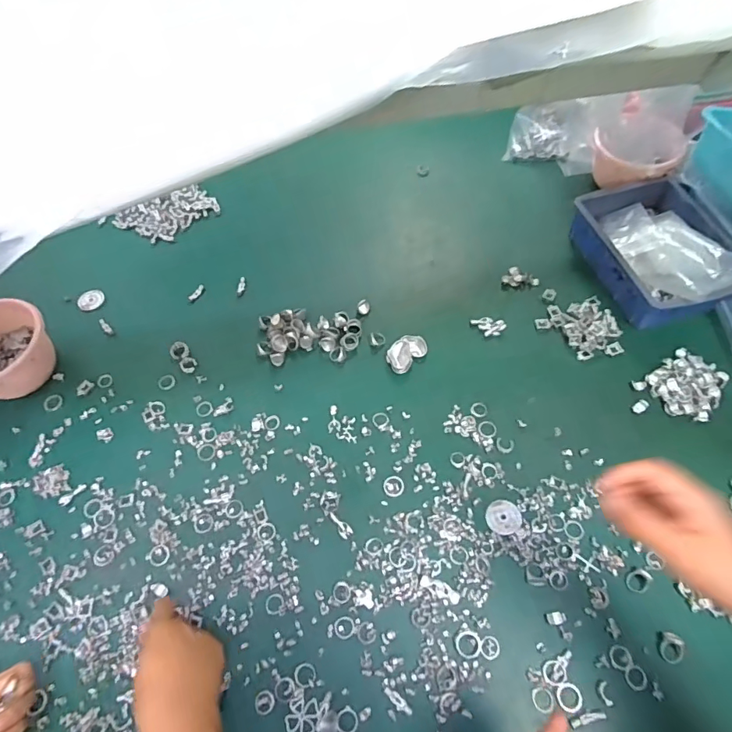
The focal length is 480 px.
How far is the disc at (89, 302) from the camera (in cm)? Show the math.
Endpoints: (76, 301), (105, 301)
True size ≈ 5.0 cm
Size in pixels = 105 - 76 = 29 px
Distance = focal length * true size / size in pixels = 480 * 5.0 / 29 = 82.8 cm
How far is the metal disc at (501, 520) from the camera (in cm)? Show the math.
Endpoints: (485, 518), (522, 518)
True size ≈ 4.7 cm
Size in pixels = 522 - 485 = 37 px
Distance = focal length * true size / size in pixels = 480 * 4.7 / 37 = 61.0 cm
